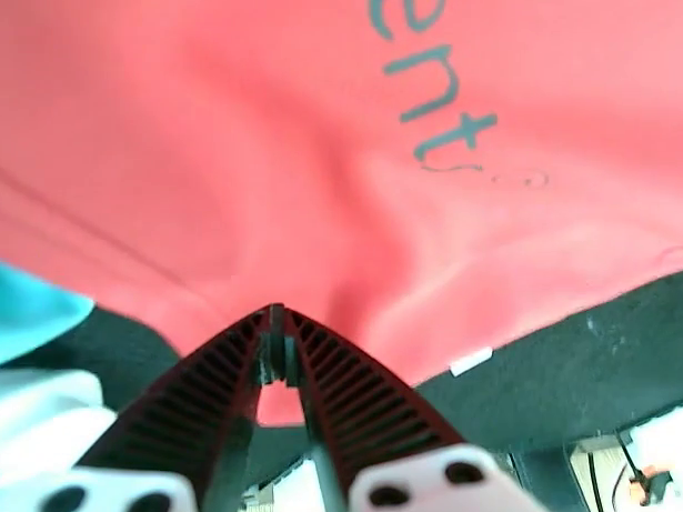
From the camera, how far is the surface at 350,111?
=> Around 13.4 cm.
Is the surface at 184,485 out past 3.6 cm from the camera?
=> yes
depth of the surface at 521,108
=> Around 13.9 cm.
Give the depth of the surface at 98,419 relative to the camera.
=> Estimated at 18.9 cm.
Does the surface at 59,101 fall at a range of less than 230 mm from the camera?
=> yes
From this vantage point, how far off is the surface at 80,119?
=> 12.1 cm from the camera.
